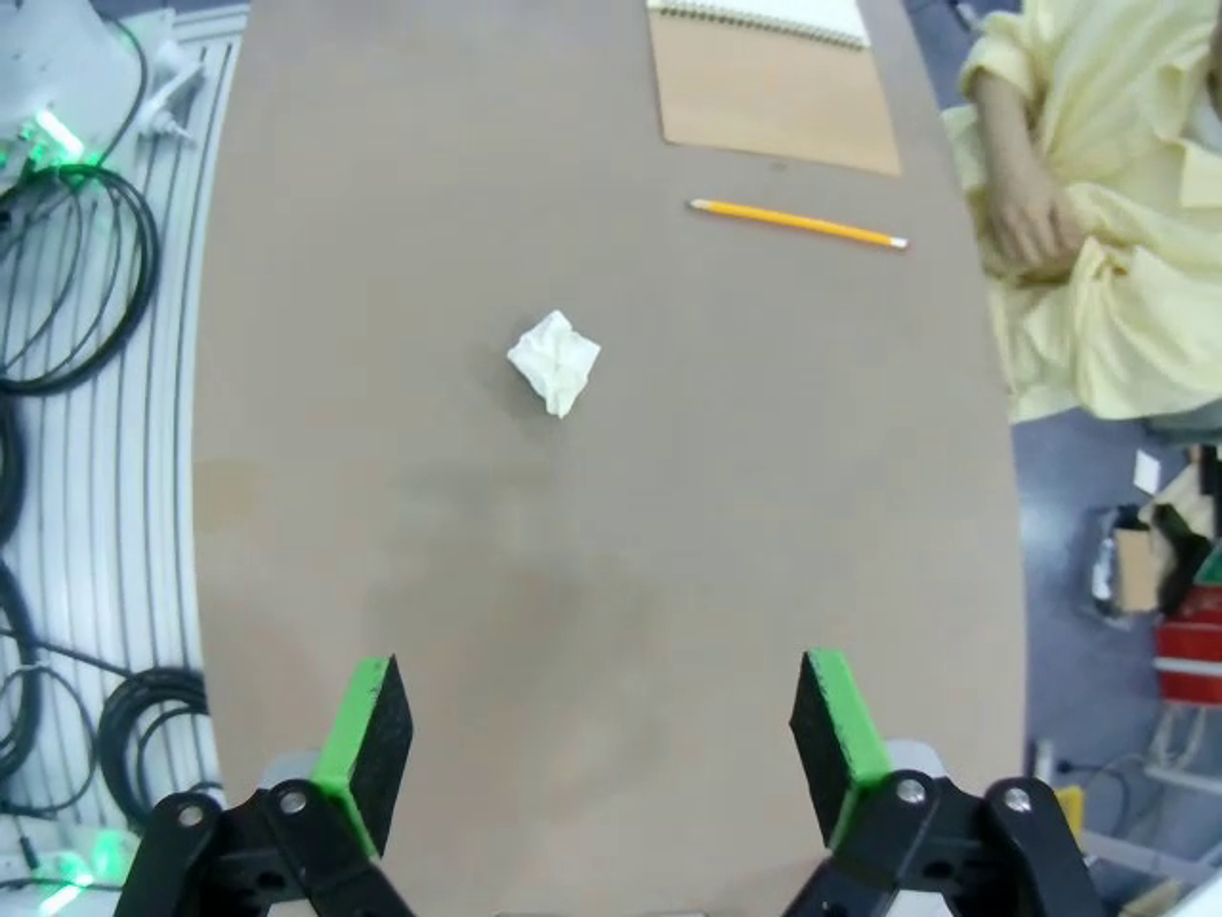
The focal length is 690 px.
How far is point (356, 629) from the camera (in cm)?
38.3
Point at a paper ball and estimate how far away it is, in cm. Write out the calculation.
Pixel: (556, 362)
Endpoints: (522, 334), (583, 387)
Apparent span = sqrt((583 - 522)^2 + (387 - 334)^2) = 81 px
Physical span ≈ 4.8 cm
Distance = focal length * physical span / apparent span = 690 * 4.8 / 81 = 40.9 cm
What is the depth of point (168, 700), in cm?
46.6
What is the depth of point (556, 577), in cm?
41.2
